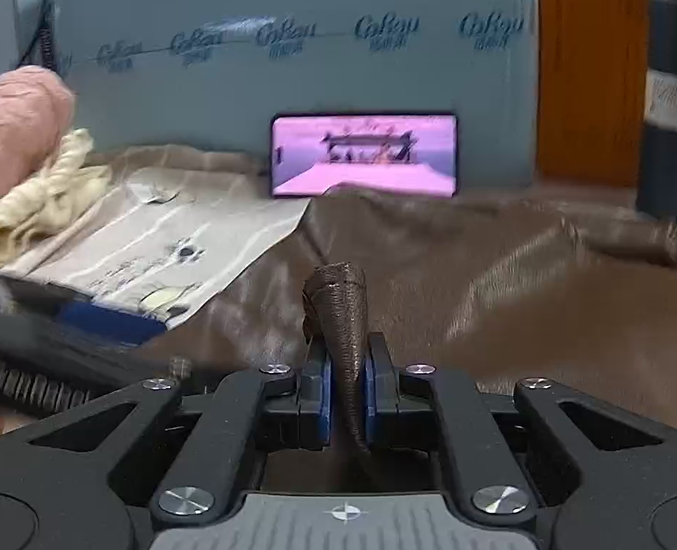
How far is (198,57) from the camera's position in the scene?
431 millimetres

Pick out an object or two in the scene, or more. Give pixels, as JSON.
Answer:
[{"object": "brown leather garment", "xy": [503, 284]}]

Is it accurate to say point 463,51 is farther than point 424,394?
Yes

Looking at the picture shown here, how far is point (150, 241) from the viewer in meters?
0.362

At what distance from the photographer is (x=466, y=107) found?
0.408 m

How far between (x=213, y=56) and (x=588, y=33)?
0.326 meters

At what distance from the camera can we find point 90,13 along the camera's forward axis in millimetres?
431

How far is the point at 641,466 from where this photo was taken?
0.059m

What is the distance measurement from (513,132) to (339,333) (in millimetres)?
348

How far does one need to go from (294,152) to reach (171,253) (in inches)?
5.78

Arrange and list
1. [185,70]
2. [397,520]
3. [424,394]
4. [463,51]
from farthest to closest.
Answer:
[185,70]
[463,51]
[424,394]
[397,520]

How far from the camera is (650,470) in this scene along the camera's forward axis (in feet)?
0.189

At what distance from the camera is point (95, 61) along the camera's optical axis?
0.452 metres

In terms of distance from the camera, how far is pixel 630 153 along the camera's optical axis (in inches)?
16.00

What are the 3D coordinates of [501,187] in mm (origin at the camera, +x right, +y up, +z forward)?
(138, 72, 434)

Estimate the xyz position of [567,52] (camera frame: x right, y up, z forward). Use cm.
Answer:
(19.8, 18.7, 40.2)

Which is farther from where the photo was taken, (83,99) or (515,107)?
(83,99)
